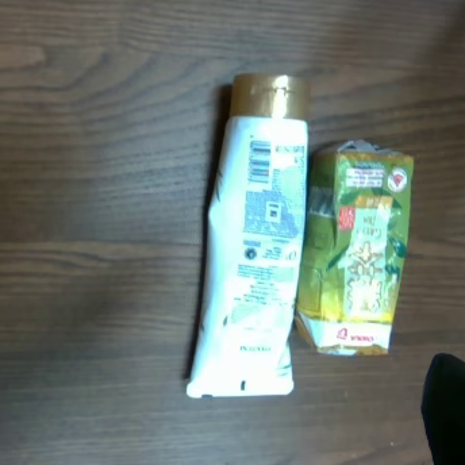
<question>Operator check: the packet @ (354,249) left or right of TCP?
A: left
B: right</question>
<answer>B</answer>
<question>Side of the tube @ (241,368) with respect to the end effector: left or right?
A: left
B: right</question>
<answer>B</answer>
<question>How much more forward travel do the fingers need to be level with the tube?
A: 0.145 m
B: 0.259 m</question>
<answer>A</answer>
<question>Report the distance the packet @ (354,249) lies ahead of the fingertips along the gripper's heading.
A: 0.155 m
B: 0.272 m
C: 0.089 m</question>
<answer>A</answer>
